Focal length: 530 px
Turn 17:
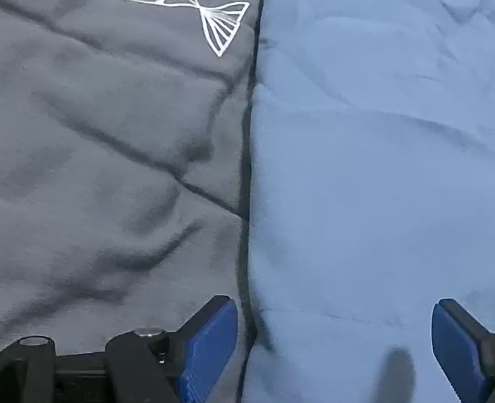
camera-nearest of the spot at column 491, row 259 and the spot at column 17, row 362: The spot at column 17, row 362
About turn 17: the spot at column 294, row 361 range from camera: 15.8 centimetres
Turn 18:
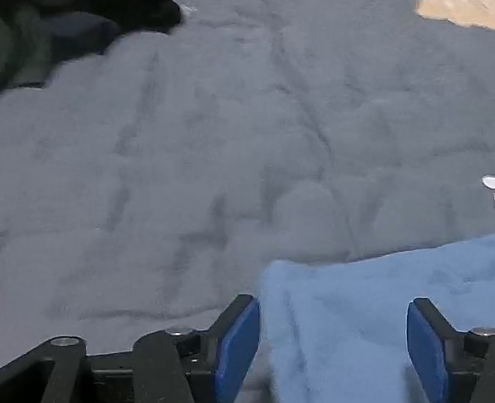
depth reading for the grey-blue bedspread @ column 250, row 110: 36.3 centimetres
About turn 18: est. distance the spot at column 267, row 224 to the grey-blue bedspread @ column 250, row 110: 12.2 centimetres
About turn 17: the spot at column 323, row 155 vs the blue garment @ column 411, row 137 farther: The blue garment @ column 411, row 137
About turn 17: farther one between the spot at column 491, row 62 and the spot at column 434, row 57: The spot at column 491, row 62
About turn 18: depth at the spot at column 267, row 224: 26.7 centimetres
